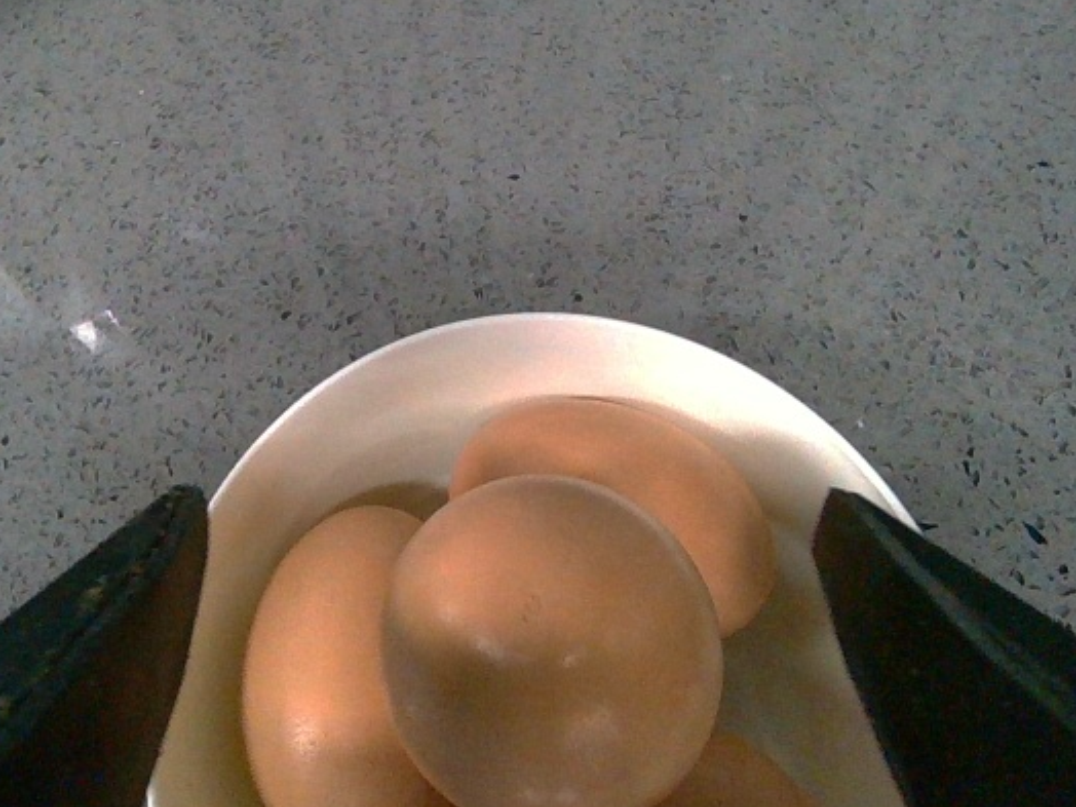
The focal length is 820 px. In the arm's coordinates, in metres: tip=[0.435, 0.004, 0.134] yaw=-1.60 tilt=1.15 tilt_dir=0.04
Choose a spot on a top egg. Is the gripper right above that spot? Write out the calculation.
Top egg: at (555, 637)
Spot straight below the gripper: (496, 514)
Gap right in the image ≈ 0.005 m
Gap up in the image ≈ -0.017 m
Image right, in the arm's axes = (cos(yaw), sin(yaw)) = (cos(-1.60), sin(-1.60)) = (-0.029, -1.000)
Image up, in the arm's axes = (-sin(yaw), cos(yaw)) = (1.000, -0.029)
Move = gap right * image right + gap up * image up = 0.005 * (-0.029, -1.000) + (-0.017) * (1.000, -0.029) = (-0.017, -0.005) m
Target = tip + move = (0.435, 0.004) + (-0.017, -0.005) = (0.418, -0.001) m
Distance to move = sqrt((-0.017)^2 + (-0.005)^2) = 0.018 m
Lined up (within 0.02 m)? 0.018 < 0.02, so yes
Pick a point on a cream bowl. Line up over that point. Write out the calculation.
Cream bowl: at (370, 424)
Spot straight below the gripper: (496, 514)
Gap right in the image ≈ -0.023 m
Gap up in the image ≈ 0.029 m
Image right, in the arm's axes = (cos(yaw), sin(yaw)) = (cos(-1.60), sin(-1.60)) = (-0.029, -1.000)
Image up, in the arm's axes = (-sin(yaw), cos(yaw)) = (1.000, -0.029)
Move = gap right * image right + gap up * image up = -0.023 * (-0.029, -1.000) + 0.029 * (1.000, -0.029) = (0.030, 0.022) m
Target = tip + move = (0.435, 0.004) + (0.030, 0.022) = (0.465, 0.026) m
Distance to move = sqrt(0.030^2 + 0.022^2) = 0.037 m
Lined up before the move (within 0.02 m)? 0.037 >= 0.02, so no
